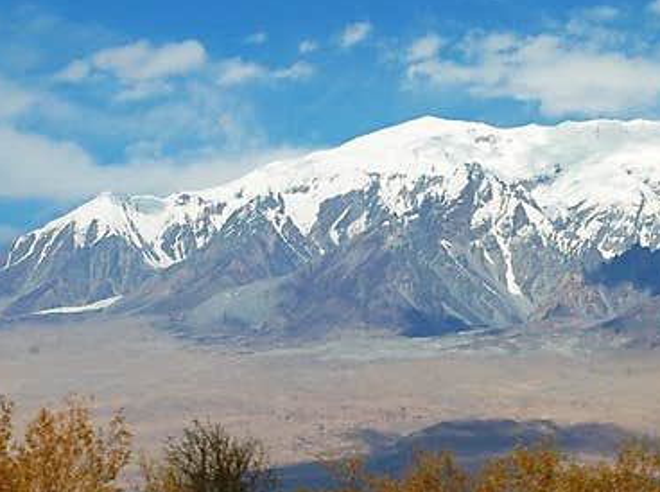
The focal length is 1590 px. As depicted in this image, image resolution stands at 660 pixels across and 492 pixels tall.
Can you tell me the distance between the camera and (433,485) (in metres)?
39.8

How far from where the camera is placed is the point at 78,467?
133ft

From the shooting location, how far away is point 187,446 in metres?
41.3

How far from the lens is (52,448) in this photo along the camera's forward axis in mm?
40255

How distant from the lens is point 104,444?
1609 inches

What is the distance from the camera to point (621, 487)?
3278 centimetres

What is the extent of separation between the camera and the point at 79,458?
40659 millimetres

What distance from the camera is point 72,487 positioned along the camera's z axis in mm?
40338
